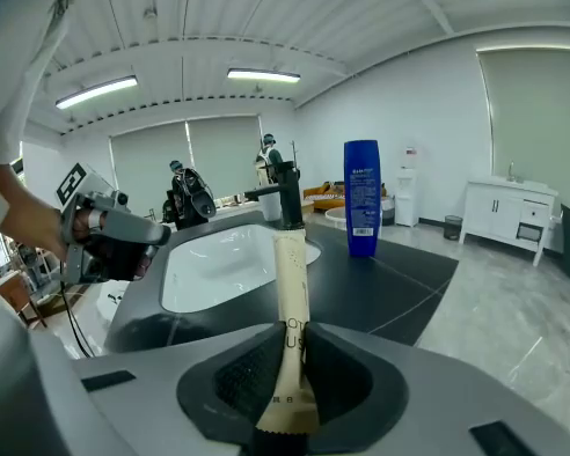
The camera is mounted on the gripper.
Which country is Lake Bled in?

Slovenia

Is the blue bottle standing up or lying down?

The blue bottle is standing upright.

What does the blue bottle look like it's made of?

Plastic

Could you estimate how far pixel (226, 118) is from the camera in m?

3.75m

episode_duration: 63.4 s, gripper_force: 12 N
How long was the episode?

The episode lasted 63.4 s.

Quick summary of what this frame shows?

A gripper holds a cream tube over a dark counter with a white sink and a blue bottle, in a bright room with people wearing backpacks in the background.

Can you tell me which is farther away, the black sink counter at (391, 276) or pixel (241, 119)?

pixel (241, 119)

